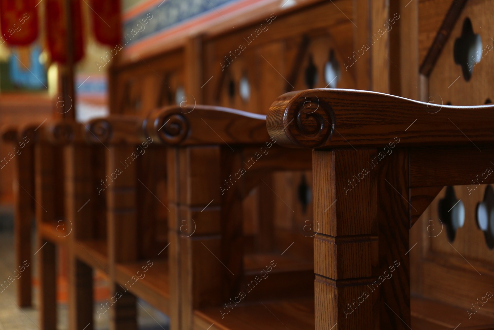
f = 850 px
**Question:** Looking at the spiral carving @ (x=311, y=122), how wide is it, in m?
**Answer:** I'd say 0.07 m.

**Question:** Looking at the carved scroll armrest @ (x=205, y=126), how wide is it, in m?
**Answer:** I'd say 0.07 m.

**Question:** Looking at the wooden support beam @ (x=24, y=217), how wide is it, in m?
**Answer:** I'd say 0.07 m.

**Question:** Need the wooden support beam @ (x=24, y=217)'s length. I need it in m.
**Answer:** Around 0.61 m, longest side.

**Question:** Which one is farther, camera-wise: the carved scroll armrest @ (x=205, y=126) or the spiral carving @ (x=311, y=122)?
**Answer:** It would be the carved scroll armrest.

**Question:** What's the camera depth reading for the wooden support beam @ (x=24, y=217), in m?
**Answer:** About 3.12 m.

